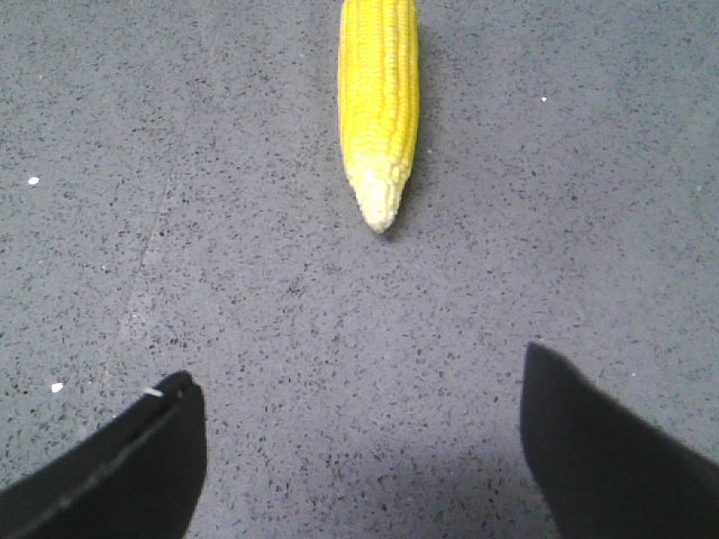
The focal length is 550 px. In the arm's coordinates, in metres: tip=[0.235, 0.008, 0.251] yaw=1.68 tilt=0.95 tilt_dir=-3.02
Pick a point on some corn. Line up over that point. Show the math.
Corn: pixel (378, 73)
Where the gripper would land: (377, 520)
Error right in the picture: about 0.008 m
Error up in the picture: about 0.221 m
Picture right, in the arm's axes = (cos(yaw), sin(yaw)) = (cos(1.68), sin(1.68)) = (-0.109, 0.994)
Picture up, in the arm's axes = (-sin(yaw), cos(yaw)) = (-0.994, -0.109)
Move = error right * picture right + error up * picture up = 0.008 * (-0.109, 0.994) + 0.221 * (-0.994, -0.109) = (-0.221, -0.016) m
Target = tip + move = (0.235, 0.008) + (-0.221, -0.016) = (0.014, -0.008) m
Length of the move = sqrt((-0.221)^2 + (-0.016)^2) = 0.222 m
Lined up before the move (within 0.02 m)? 0.222 >= 0.02, so no
